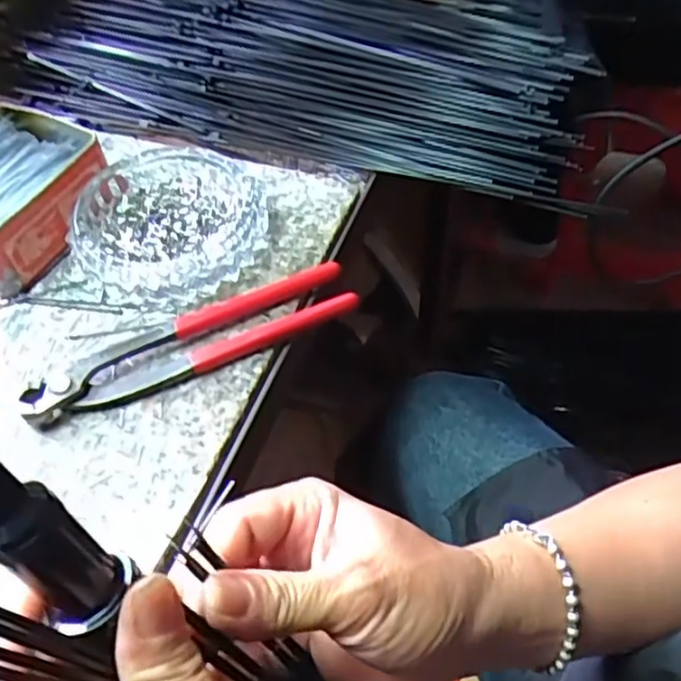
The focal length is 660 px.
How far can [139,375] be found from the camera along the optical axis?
15.21 inches

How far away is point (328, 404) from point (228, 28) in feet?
2.46

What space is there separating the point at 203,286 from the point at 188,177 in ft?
0.35

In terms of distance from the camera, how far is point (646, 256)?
1.44 meters

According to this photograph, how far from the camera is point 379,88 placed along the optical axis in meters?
0.54

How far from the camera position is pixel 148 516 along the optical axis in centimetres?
33.7

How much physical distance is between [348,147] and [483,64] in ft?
0.46

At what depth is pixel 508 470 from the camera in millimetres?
483

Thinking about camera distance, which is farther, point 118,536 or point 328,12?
point 328,12

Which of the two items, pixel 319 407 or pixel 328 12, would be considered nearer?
pixel 328 12

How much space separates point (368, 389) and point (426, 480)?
72.1 cm

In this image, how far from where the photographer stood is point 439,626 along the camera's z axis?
224 mm

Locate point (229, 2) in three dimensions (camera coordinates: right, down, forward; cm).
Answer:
(-10.5, -32.2, 63.2)

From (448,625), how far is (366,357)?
96.5 cm

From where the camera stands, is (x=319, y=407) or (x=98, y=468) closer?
(x=98, y=468)

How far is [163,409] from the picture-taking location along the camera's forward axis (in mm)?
375

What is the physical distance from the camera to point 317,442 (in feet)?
4.15

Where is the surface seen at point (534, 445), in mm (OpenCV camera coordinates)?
(144, 78, 493)

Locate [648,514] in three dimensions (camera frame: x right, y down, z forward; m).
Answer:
(0.134, 0.075, 0.288)

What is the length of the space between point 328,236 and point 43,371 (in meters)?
0.20

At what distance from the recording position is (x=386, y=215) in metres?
1.15

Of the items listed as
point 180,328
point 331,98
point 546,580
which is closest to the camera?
point 546,580

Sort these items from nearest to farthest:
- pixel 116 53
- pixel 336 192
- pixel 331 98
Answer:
pixel 336 192, pixel 331 98, pixel 116 53
